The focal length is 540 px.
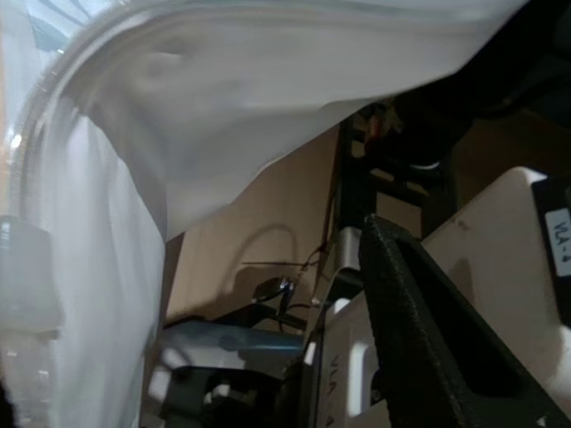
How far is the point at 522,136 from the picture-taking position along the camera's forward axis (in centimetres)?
172.7

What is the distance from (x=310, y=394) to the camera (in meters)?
0.484

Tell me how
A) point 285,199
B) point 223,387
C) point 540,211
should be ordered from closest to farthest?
point 540,211, point 223,387, point 285,199

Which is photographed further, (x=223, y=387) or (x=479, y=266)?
(x=223, y=387)

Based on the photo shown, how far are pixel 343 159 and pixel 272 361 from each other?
35.8cm

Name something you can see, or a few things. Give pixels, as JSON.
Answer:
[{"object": "slider", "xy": [12, 282]}]

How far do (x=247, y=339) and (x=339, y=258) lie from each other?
0.348 meters

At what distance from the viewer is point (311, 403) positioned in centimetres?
47.0

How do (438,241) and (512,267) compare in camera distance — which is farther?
(438,241)

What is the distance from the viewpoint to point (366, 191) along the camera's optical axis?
62.4cm

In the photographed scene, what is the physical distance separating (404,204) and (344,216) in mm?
93

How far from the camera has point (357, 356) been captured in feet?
1.450

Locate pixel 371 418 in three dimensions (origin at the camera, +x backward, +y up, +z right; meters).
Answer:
(-0.381, -0.143, 0.059)

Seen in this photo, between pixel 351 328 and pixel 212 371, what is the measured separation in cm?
38.8

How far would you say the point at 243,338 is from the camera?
83.7cm

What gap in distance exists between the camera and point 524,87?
57.3cm

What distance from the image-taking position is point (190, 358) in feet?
2.548

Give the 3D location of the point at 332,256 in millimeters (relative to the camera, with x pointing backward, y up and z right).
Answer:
(-558, -44, 46)
